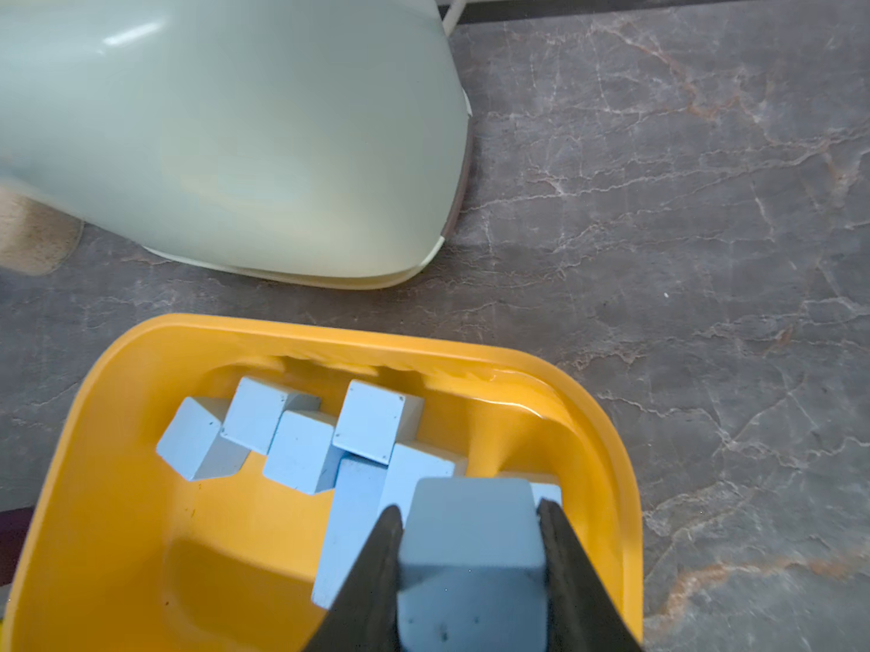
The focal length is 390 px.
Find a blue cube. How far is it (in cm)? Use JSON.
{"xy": [470, 553], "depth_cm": 7.8}
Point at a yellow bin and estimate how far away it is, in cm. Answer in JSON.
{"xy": [161, 562], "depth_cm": 21.4}
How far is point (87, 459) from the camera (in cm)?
18.4
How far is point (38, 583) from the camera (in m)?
0.169
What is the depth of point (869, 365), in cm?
17.4
